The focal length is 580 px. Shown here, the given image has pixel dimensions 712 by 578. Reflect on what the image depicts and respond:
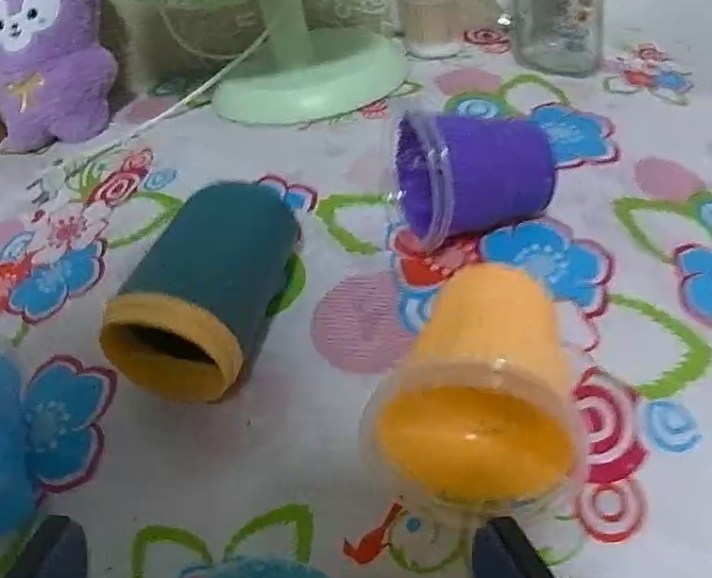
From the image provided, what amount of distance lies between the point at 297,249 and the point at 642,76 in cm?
36.3

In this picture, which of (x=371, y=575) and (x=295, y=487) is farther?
(x=295, y=487)

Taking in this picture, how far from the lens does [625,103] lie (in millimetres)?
418

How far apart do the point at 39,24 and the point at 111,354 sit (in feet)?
1.235

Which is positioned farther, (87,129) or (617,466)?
(87,129)

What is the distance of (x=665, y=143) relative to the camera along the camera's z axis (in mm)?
373

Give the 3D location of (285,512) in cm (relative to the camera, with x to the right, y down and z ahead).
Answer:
(-2.7, 8.7, 21.5)

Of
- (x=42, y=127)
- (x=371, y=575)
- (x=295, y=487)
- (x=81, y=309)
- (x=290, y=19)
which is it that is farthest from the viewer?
(x=42, y=127)

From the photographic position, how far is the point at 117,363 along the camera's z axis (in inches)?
10.08

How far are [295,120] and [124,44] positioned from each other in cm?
25.3

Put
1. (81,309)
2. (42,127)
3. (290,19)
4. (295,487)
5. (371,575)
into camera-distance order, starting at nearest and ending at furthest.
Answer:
(371,575)
(295,487)
(81,309)
(290,19)
(42,127)

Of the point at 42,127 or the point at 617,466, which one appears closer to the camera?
the point at 617,466

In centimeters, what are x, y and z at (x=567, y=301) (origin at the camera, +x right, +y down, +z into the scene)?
(10.5, 0.4, 27.6)

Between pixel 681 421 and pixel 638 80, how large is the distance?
352 mm

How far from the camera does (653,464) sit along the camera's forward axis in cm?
20.8

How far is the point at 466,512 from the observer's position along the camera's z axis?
0.206 meters

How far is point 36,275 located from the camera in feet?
1.172

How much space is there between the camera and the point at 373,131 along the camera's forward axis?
41.8 cm

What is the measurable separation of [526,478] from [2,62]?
54.8 cm

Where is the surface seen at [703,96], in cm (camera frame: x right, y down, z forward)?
(30.6, -17.6, 42.5)

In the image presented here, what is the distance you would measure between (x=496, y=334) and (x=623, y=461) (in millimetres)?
87

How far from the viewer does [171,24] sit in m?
0.539

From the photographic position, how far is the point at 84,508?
0.736 feet
